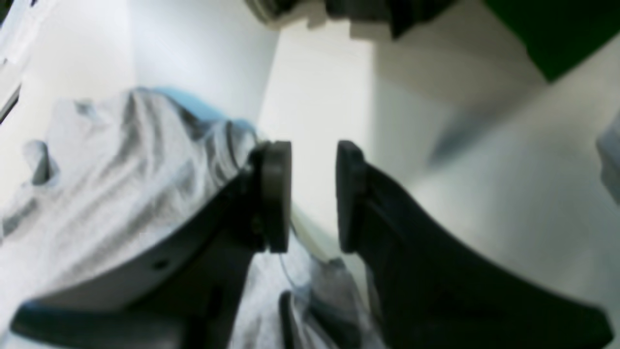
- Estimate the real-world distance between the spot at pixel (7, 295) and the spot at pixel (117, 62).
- about 32.2 cm
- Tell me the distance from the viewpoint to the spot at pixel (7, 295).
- about 31.9 cm
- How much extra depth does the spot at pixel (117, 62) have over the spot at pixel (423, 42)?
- about 15.6 cm
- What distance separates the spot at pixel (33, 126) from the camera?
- about 40.4 cm
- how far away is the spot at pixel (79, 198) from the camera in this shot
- about 30.7 cm
